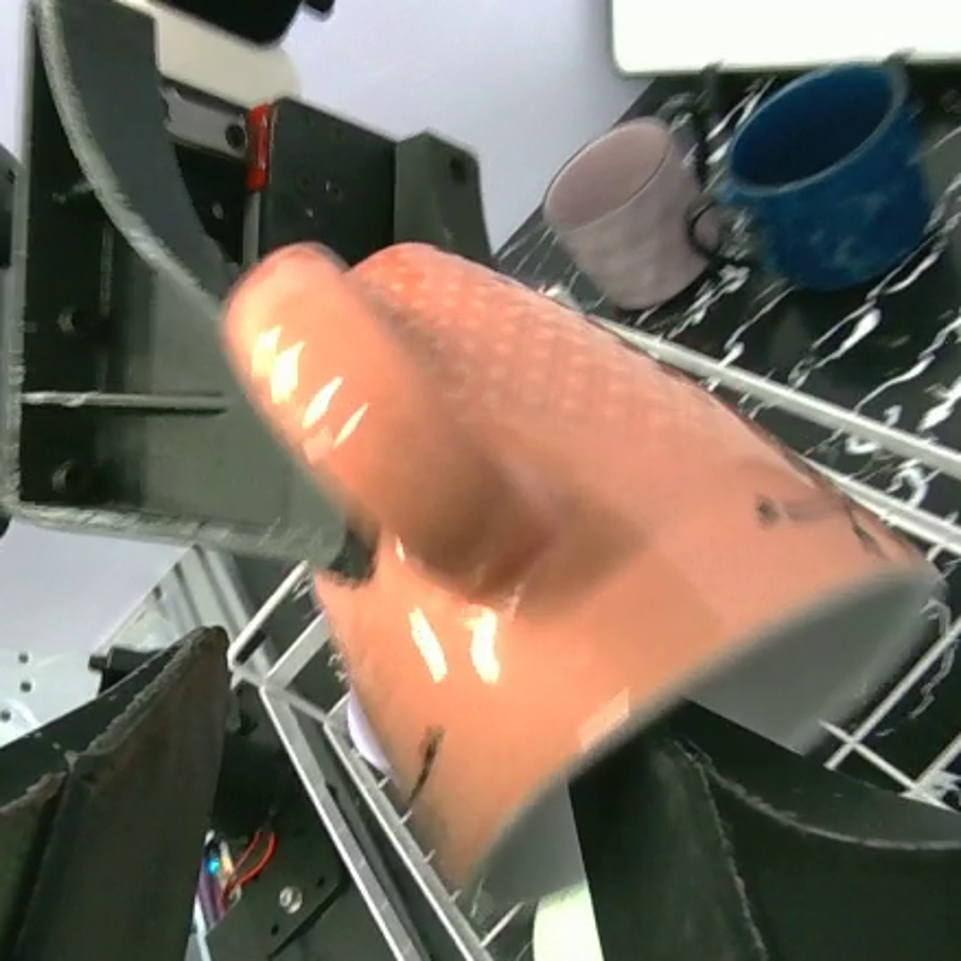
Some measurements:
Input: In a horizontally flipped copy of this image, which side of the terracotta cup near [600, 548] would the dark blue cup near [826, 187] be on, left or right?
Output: left
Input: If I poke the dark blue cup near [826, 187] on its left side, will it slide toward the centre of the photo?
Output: no
